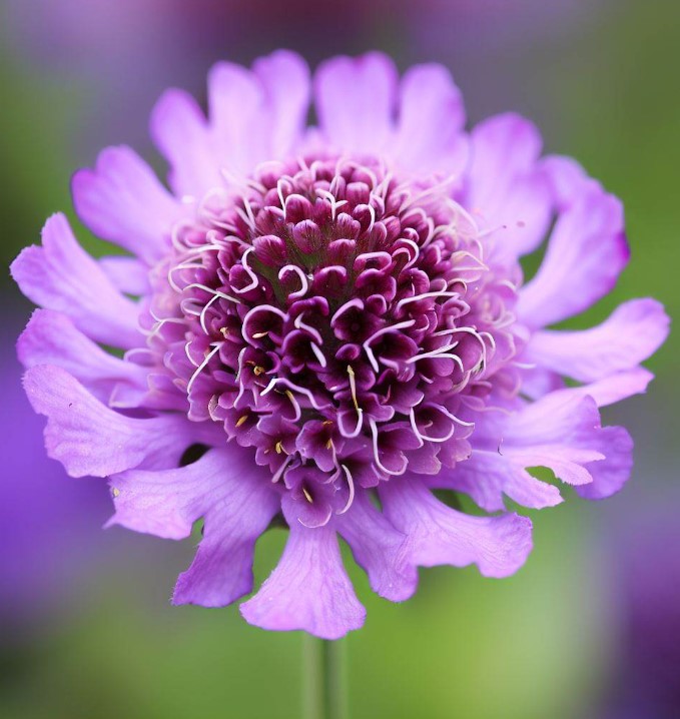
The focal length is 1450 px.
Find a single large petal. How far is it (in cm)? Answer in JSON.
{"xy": [102, 429], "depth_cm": 10.5}
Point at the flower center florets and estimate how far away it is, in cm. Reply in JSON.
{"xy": [332, 323], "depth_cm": 10.6}
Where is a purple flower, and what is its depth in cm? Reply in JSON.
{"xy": [332, 332], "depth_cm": 10.8}
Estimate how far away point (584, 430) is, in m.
0.109
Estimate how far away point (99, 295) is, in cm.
11.6
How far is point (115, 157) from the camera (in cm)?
12.4
